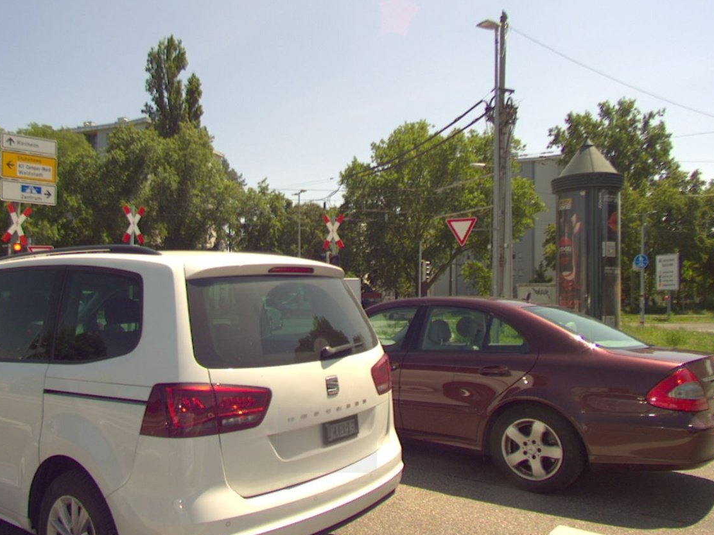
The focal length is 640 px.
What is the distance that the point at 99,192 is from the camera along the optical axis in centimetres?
4960

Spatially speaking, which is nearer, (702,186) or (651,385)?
(651,385)

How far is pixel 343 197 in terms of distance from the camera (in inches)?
2845

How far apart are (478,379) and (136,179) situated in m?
51.1

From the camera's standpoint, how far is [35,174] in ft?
64.7

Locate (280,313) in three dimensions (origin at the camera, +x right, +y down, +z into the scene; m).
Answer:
(-0.35, 0.20, 2.87)

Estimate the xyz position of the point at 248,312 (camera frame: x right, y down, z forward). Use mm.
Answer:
(-483, 193, 2782)

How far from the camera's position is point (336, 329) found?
3186mm

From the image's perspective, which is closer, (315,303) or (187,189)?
(315,303)

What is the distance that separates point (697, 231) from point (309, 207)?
46.2 metres

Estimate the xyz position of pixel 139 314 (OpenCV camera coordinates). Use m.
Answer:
(-0.94, 0.19, 2.66)

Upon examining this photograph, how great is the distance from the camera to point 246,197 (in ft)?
187

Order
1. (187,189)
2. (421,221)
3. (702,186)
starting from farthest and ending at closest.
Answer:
(702,186) > (421,221) > (187,189)

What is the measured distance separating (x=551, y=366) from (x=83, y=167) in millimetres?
52941

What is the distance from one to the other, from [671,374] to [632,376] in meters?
0.28

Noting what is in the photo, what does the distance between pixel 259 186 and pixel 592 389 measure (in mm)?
58134

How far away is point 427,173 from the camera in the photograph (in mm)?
66993

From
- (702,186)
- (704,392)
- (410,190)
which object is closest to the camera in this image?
(704,392)

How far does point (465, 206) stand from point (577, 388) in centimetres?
5802

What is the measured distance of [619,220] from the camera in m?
17.1

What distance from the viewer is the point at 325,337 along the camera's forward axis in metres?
3.09

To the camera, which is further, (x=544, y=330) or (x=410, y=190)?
(x=410, y=190)

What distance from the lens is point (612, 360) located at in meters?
4.77
